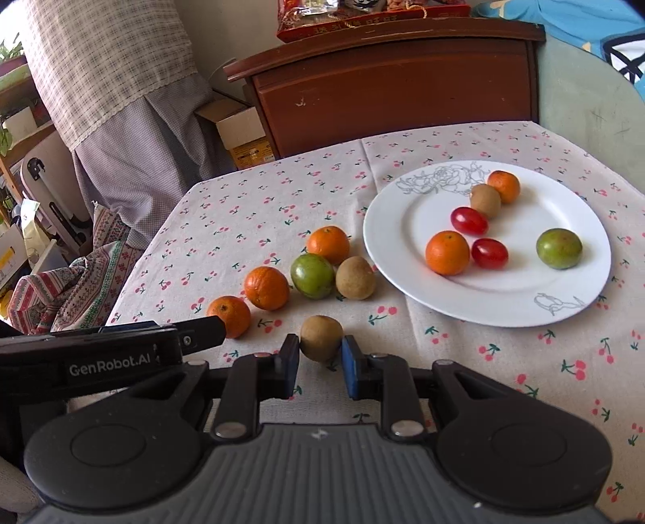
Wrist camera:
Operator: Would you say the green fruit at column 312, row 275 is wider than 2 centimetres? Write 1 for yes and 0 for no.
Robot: 1
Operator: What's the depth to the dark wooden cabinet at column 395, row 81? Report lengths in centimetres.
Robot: Approximately 35.6 centimetres.
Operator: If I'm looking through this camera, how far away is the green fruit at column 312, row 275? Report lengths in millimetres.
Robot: Somewhere near 199 millimetres.
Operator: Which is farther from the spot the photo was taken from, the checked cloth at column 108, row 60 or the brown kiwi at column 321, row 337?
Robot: The checked cloth is the more distant one.
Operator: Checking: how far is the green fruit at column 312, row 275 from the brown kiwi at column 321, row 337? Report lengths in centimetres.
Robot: About 6.3 centimetres apart.
